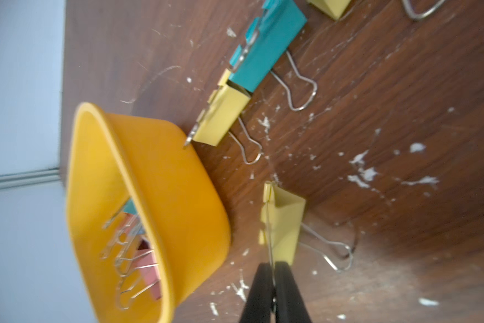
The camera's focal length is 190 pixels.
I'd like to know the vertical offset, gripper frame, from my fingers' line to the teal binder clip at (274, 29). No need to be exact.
106 millimetres up
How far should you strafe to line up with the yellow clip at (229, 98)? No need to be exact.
25 millimetres left
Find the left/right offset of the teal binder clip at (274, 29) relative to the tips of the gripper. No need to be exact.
4 millimetres right
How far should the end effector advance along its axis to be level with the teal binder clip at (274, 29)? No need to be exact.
62 millimetres
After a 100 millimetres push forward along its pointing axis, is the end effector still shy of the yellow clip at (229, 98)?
nope
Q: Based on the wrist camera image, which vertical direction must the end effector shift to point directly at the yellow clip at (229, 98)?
up
